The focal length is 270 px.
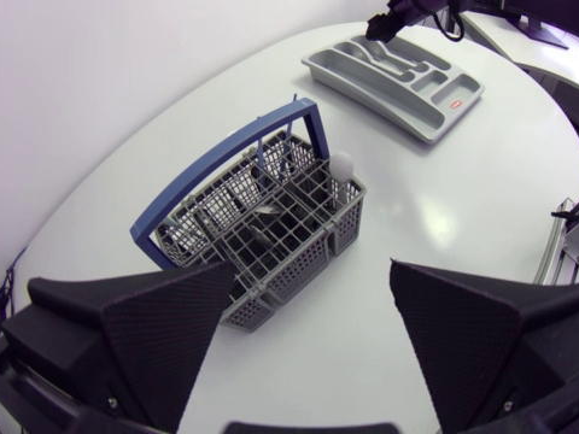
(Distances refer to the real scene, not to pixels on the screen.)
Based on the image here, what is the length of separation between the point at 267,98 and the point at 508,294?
0.627 m

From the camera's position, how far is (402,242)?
373 mm

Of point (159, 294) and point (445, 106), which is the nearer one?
point (159, 294)

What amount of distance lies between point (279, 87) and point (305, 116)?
409mm

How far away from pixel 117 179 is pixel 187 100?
10.96 inches

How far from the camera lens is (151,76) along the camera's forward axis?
576mm

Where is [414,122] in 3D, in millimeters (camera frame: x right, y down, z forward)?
(248, -187, 481)

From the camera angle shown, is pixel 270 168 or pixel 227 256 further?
pixel 270 168

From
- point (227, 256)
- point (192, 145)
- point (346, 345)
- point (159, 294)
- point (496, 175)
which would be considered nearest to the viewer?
point (159, 294)

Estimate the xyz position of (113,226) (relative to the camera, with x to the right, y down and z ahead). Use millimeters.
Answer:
(-367, 25, 487)

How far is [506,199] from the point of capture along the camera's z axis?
36.5 cm

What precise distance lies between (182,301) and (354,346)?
307 millimetres

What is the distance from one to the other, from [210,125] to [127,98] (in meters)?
0.260

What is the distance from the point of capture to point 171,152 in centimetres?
55.8

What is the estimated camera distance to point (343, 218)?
298 mm

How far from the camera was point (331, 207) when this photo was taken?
0.301 m

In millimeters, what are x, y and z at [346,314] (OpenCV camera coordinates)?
(74, 130, 341)

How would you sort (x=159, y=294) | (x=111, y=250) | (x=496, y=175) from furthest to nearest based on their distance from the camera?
(x=111, y=250)
(x=496, y=175)
(x=159, y=294)

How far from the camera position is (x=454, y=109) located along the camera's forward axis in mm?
481

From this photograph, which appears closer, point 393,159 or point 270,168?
point 270,168

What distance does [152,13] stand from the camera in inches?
18.06

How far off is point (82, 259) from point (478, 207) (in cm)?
76.8

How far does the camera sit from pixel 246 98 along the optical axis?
60.5 cm
